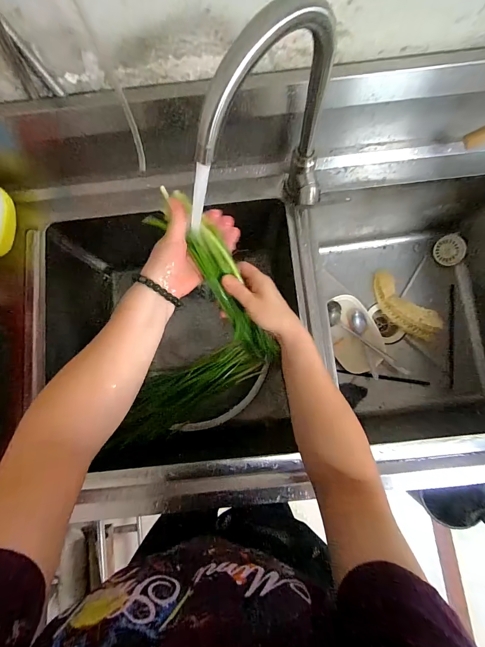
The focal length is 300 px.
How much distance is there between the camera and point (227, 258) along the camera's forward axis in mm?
407

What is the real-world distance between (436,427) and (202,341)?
0.591 meters

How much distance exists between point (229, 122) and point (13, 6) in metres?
0.297

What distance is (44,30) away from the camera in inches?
14.59

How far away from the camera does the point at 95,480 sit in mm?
467

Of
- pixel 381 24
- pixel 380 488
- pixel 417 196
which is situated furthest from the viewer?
pixel 417 196

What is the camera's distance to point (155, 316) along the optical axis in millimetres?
370

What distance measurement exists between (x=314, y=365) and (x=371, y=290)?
1.652 ft

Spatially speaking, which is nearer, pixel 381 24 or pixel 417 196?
pixel 381 24

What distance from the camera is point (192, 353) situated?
28.07 inches

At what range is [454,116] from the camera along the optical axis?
0.560 m

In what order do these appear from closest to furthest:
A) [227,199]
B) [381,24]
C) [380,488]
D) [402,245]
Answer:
[380,488]
[381,24]
[227,199]
[402,245]

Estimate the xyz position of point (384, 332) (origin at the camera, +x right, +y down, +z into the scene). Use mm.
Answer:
(388, 24, 826)

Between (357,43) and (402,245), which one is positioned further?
(402,245)

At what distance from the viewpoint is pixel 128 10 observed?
13.89 inches

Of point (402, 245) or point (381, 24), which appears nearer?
point (381, 24)

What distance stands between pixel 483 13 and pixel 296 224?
0.355 metres

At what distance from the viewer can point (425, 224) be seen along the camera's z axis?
740 mm

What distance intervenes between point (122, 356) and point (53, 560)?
0.187 metres

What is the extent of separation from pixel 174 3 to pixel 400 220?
602mm

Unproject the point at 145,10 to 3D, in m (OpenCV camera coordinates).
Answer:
(-0.115, -0.369, 0.356)

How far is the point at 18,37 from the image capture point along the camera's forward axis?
37.0cm

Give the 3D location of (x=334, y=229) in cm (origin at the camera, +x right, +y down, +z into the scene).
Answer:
(21.2, -21.7, 69.9)
